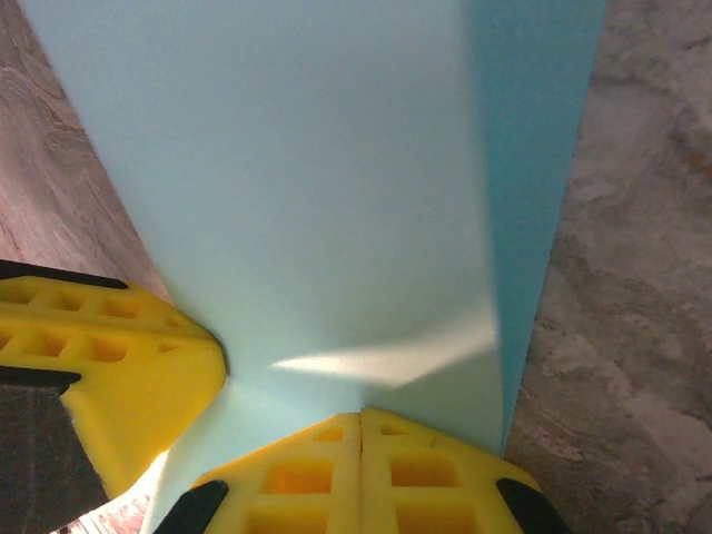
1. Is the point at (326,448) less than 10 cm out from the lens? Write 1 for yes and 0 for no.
1
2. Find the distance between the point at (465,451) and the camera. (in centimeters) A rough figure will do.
7 cm.
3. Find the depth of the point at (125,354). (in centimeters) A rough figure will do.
11 cm.
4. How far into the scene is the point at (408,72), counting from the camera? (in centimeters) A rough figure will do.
7 cm.
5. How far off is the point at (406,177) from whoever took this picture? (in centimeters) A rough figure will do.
7 cm.
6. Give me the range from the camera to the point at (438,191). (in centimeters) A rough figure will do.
7 cm.
